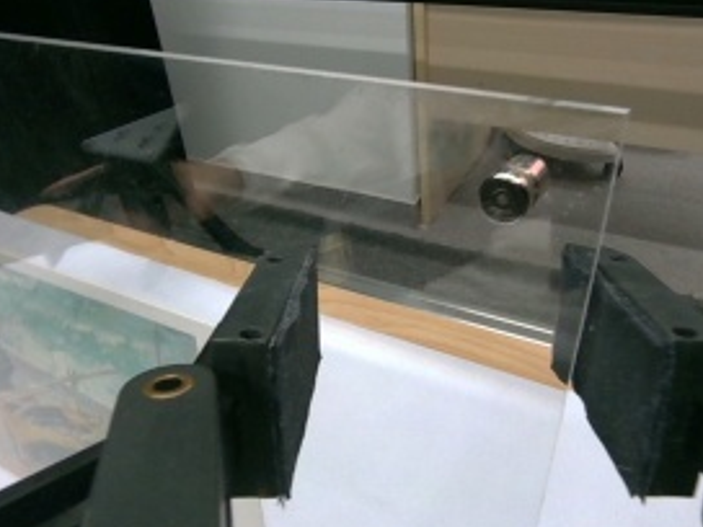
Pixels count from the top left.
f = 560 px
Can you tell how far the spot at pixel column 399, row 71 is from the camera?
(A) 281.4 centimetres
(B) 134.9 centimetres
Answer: B
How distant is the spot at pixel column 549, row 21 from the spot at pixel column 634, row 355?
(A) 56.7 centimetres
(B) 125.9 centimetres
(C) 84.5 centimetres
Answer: B
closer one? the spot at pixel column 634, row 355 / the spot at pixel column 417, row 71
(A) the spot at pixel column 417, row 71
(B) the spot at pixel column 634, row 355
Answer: B
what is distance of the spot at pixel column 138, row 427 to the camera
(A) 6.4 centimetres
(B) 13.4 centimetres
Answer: A
